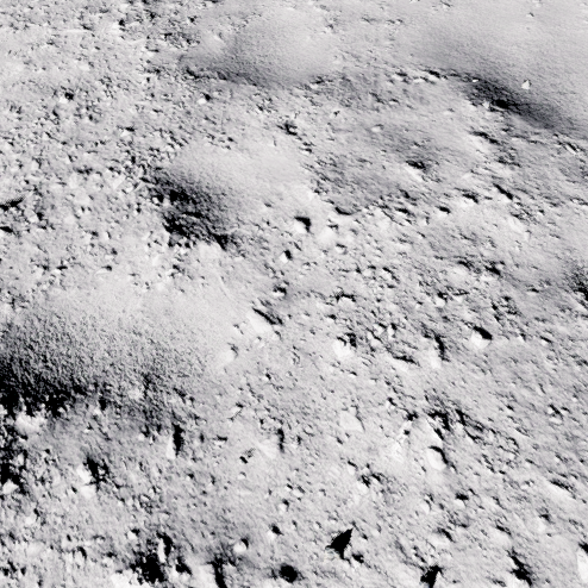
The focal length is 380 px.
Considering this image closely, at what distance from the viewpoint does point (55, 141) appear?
7.63 feet

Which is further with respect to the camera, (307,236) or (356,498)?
(307,236)

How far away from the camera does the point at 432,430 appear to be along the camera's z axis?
1.40 meters

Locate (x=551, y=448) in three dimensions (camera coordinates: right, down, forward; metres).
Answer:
(0.90, 0.54, 1.34)

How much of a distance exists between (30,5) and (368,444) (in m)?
4.32

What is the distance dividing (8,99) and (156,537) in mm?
2889

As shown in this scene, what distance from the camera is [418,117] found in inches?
85.7

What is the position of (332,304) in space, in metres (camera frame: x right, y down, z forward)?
(0.17, 0.04, 1.67)

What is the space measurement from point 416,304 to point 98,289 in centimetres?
145

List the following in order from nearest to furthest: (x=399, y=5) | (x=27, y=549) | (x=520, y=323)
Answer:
(x=27, y=549) → (x=520, y=323) → (x=399, y=5)

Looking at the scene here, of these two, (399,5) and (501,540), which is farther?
(399,5)

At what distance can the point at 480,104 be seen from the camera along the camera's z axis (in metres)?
2.19

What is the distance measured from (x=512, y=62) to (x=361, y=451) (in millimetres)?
2518

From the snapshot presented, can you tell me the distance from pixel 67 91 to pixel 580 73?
3.30m

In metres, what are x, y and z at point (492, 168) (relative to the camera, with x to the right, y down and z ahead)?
(1.03, -0.66, 1.96)

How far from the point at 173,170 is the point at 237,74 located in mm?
913

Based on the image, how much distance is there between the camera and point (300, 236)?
1.85 metres

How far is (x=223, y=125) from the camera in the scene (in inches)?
89.7

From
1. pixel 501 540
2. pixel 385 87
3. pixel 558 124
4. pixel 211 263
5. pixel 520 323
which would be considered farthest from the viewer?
pixel 385 87

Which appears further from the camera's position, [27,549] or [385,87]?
[385,87]

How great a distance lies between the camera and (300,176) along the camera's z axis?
80.0 inches

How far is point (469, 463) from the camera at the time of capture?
1340 millimetres

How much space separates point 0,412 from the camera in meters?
1.55
